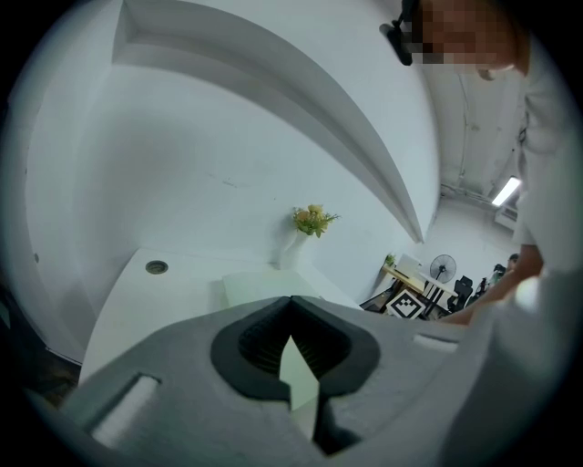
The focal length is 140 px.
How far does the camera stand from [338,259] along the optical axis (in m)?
0.946

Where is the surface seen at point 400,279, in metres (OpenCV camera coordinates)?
(1.376, 0.601, 1.423)

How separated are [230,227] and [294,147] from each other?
402 mm

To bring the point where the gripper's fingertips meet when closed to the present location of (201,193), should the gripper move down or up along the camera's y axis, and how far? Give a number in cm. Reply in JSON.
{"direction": "up", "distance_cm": 18.0}

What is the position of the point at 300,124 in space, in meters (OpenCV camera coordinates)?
(0.035, -0.433, 0.470)

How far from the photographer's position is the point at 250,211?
50.9 centimetres

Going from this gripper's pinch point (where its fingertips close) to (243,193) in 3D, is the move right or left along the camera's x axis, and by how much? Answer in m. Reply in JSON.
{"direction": "left", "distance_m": 0.180}

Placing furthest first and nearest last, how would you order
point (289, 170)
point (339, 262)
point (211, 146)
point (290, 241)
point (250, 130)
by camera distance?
point (339, 262)
point (290, 241)
point (289, 170)
point (250, 130)
point (211, 146)

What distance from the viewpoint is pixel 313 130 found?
1.668 feet

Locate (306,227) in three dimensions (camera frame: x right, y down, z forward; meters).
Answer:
(0.061, -0.018, 0.545)

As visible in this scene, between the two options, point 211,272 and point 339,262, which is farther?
point 339,262

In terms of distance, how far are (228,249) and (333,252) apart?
64.9 centimetres

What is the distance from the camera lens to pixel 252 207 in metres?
0.509

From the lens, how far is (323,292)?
1.856 ft

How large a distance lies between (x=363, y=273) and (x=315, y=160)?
1237 mm

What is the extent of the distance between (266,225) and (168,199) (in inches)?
14.52

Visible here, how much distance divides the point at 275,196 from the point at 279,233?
16.4 cm

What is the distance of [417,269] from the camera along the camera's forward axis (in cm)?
146.6

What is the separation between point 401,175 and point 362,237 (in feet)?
1.755

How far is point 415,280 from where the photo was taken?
1.485m

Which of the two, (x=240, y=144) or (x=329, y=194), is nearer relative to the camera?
(x=240, y=144)

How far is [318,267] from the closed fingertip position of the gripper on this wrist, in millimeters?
786

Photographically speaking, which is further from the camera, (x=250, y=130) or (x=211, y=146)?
(x=250, y=130)

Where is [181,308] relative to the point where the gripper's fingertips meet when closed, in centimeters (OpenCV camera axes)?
(-26.0, 12.3, 13.2)

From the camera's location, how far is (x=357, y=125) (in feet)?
1.606

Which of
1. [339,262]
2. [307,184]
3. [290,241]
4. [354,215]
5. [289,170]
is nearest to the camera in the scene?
[289,170]

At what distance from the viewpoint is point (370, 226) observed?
3.381 ft
